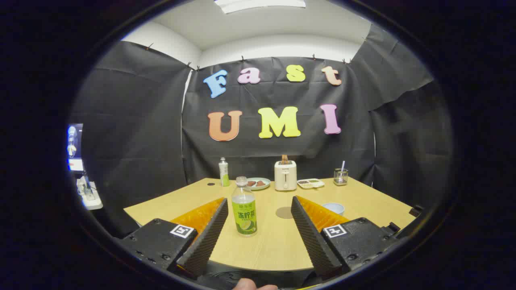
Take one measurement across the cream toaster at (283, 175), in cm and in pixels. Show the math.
Actual size ≈ 11.9 cm
Opposite edges: (274, 176), (296, 175)
Apparent size = √((296 − 274)² + (176 − 175)²) = 22 px
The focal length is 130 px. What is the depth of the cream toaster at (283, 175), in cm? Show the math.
Distance = focal length × actual size / apparent size = 130 × 11.9 / 22 = 70.3 cm
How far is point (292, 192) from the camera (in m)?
0.65
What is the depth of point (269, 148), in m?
1.01
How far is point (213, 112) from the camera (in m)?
1.06
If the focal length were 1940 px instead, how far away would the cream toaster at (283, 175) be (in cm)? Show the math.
Distance = focal length × actual size / apparent size = 1940 × 11.9 / 22 = 1049.4 cm
